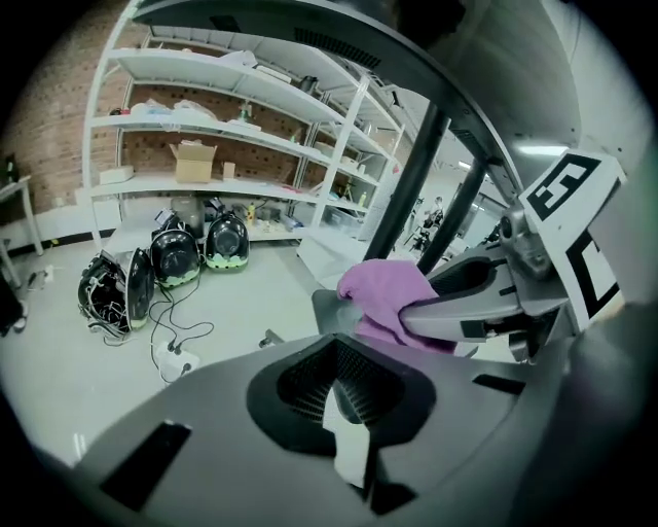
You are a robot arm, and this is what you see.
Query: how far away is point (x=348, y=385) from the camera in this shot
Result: 9.1 centimeters
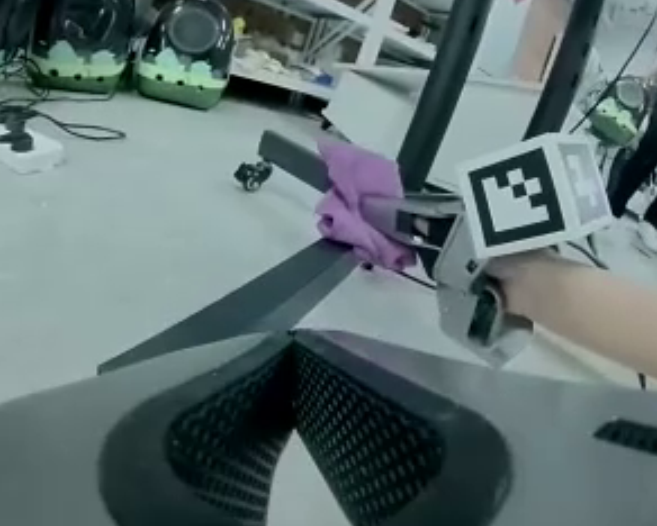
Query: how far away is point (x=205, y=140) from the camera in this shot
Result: 80.2 centimeters
